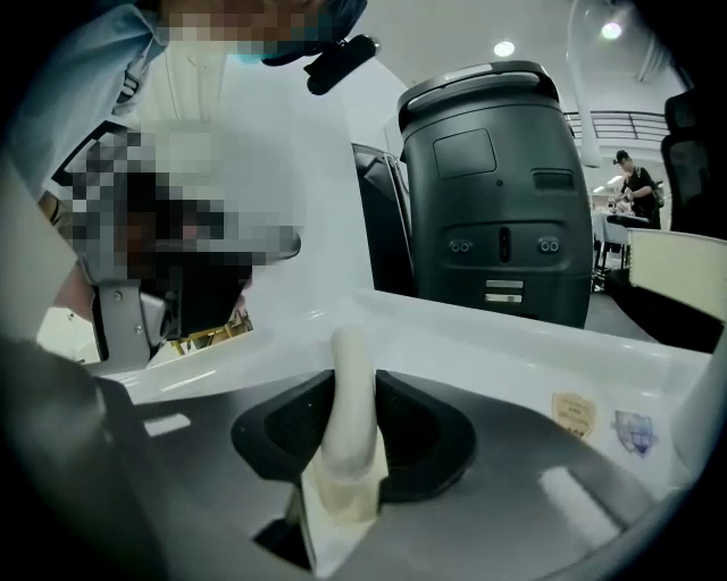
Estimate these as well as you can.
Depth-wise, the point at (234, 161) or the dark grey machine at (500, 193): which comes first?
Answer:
the point at (234, 161)
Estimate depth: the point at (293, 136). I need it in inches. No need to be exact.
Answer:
about 8 inches
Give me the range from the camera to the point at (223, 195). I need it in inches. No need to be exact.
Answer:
about 7 inches
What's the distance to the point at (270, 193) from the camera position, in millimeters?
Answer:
about 208 millimeters
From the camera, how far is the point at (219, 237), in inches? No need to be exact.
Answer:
about 3 inches
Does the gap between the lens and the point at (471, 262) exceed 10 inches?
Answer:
yes
